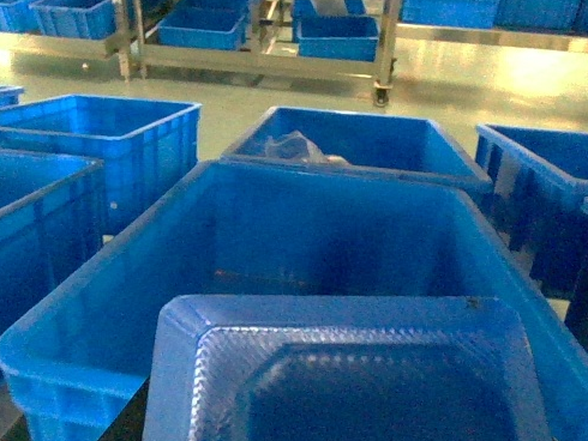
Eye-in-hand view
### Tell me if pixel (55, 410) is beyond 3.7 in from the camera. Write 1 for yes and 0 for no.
1

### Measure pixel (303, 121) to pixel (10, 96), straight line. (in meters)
Somewhere around 0.672 m.

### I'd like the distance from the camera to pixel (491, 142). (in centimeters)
92.4 cm.

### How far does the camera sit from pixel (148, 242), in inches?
Roughly 16.2 in from the viewpoint.

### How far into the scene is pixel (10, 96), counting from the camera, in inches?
It's roughly 42.8 in from the lens.

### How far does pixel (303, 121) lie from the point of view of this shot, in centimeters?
I'd say 106.1 cm.

